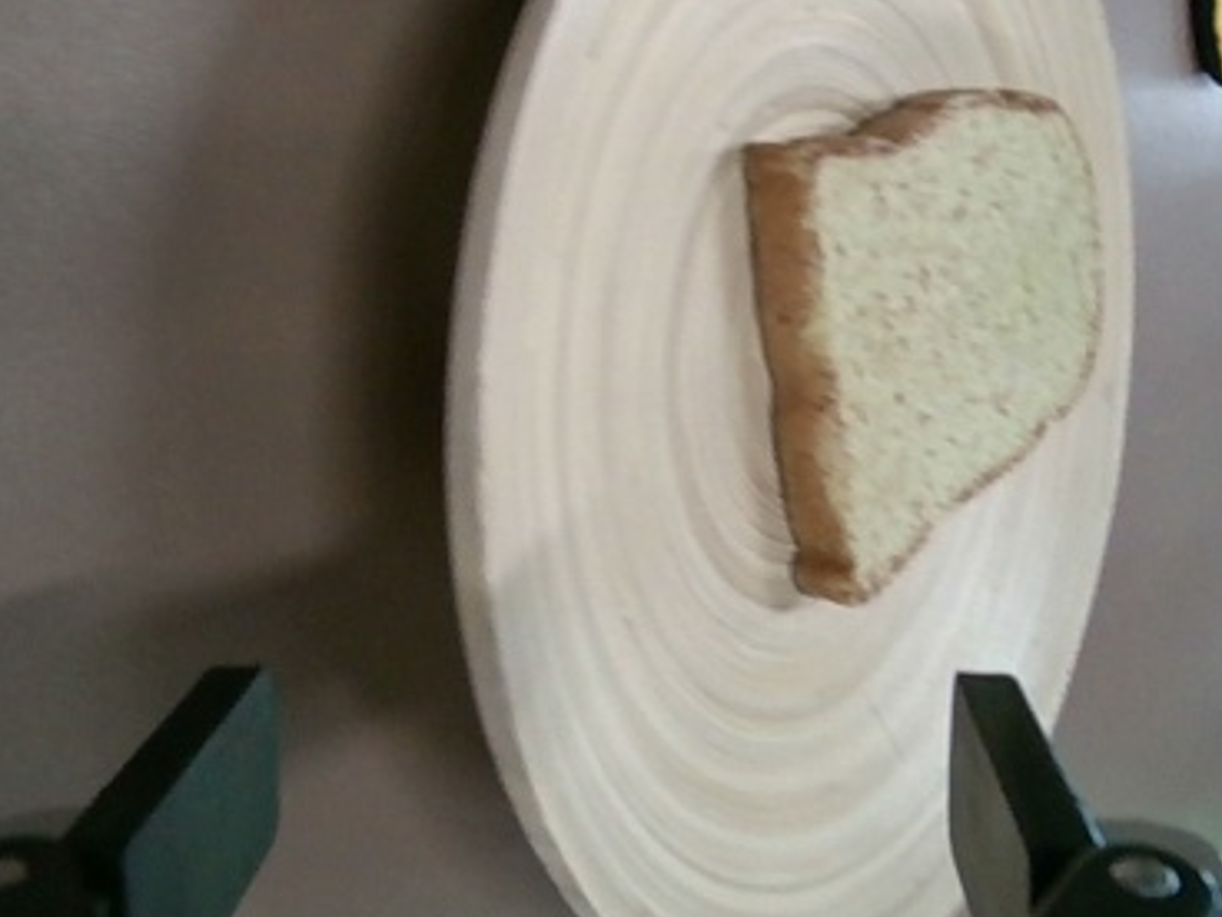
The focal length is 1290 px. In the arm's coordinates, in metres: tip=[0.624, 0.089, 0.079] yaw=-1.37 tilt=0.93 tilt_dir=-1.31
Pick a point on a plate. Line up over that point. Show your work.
Plate: pixel (582, 456)
Where the gripper would land: (224, 639)
Gap right in the image ~ 0.064 m
Gap up in the image ~ 0.024 m
Image right, in the arm's axes = (cos(yaw), sin(yaw)) = (cos(-1.37), sin(-1.37)) = (0.199, -0.980)
Image up, in the arm's axes = (-sin(yaw), cos(yaw)) = (0.980, 0.199)
Move = gap right * image right + gap up * image up = 0.064 * (0.199, -0.980) + 0.024 * (0.980, 0.199) = (0.036, -0.058) m
Goal = tip + move = (0.624, 0.089) + (0.036, -0.058) = (0.660, 0.031) m
Distance to move = sqrt(0.036**2 + (-0.058)**2) = 0.068 m
Lined up before the move (within 0.02 m)? 0.068 >= 0.02, so no
